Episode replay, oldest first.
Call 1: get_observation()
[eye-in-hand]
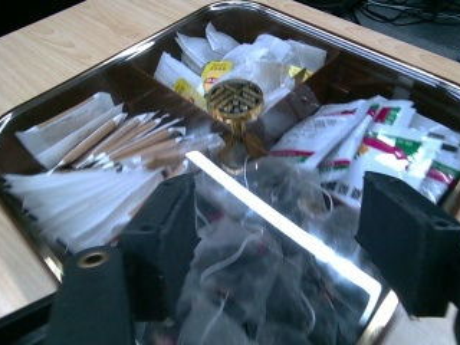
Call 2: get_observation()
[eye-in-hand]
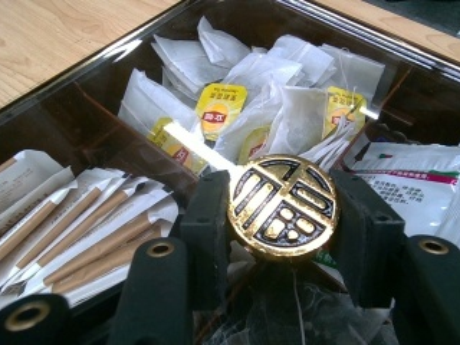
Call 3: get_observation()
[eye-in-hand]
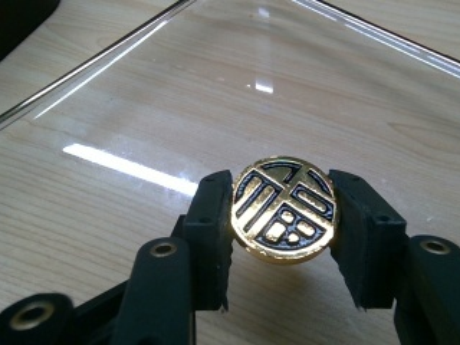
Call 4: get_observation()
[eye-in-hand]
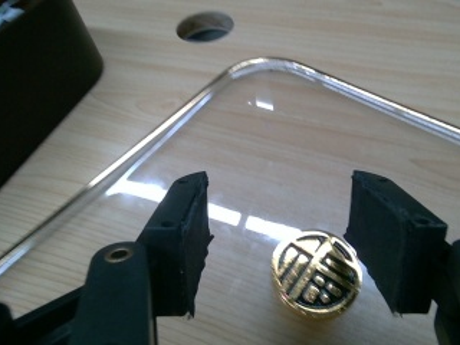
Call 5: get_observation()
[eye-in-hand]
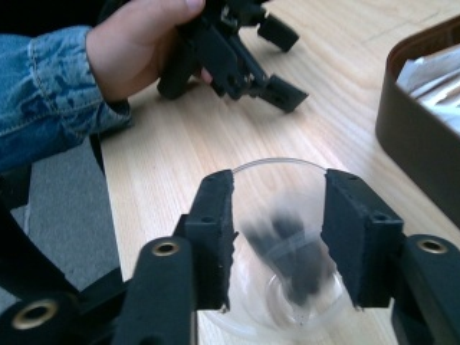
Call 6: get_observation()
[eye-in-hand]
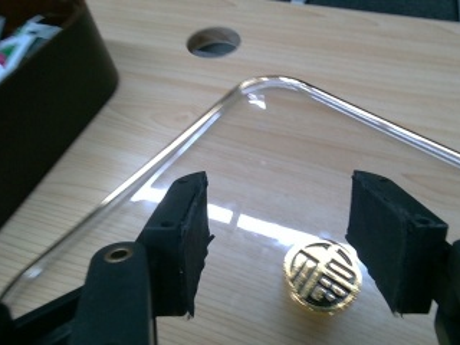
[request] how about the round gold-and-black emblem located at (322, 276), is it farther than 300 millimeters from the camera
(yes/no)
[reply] No.
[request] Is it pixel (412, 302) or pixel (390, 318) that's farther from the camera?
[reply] Pixel (390, 318).
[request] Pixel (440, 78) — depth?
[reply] 237 millimeters.
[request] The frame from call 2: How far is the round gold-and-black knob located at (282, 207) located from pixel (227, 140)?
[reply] 63 millimeters.
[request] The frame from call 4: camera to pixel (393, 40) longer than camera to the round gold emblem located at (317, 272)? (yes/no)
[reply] Yes.
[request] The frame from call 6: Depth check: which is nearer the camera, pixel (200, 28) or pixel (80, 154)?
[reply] Pixel (80, 154).
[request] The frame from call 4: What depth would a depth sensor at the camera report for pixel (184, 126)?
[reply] 206 millimeters.
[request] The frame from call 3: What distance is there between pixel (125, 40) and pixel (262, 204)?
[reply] 162 millimeters.
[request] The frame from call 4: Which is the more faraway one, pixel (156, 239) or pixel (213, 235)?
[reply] Pixel (213, 235).
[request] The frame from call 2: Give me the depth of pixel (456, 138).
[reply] 168 millimeters.
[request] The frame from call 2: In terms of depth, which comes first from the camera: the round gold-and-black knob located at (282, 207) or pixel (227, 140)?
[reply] The round gold-and-black knob located at (282, 207).
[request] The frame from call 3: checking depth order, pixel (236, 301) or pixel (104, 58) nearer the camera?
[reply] Pixel (236, 301).
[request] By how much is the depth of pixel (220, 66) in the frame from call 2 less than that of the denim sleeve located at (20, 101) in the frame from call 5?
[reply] 74 millimeters.
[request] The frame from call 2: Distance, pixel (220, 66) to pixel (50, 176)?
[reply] 104 millimeters.
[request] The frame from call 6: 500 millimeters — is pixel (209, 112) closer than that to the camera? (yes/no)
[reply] Yes.
